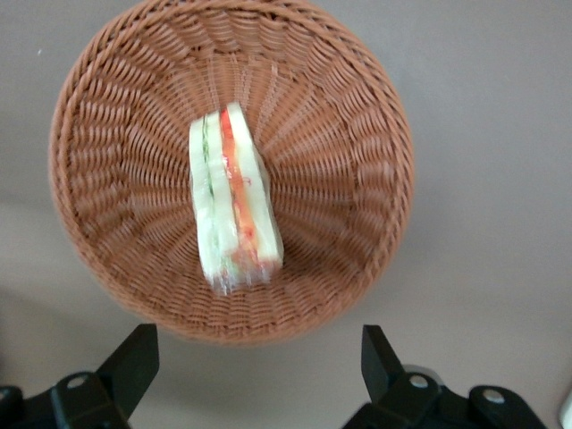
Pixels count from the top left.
How far do I shift left or right to line up with the basket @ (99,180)?
[A] left by 15.4 cm [B] right by 15.4 cm
[A] left by 15.4 cm
How far do I shift left or right to line up with the sandwich?
[A] right by 2.6 cm [B] left by 2.6 cm
[B] left by 2.6 cm
How much more must the gripper move forward for its fingers to be level with the basket?
[A] 15.6 cm [B] 7.1 cm
[A] 15.6 cm
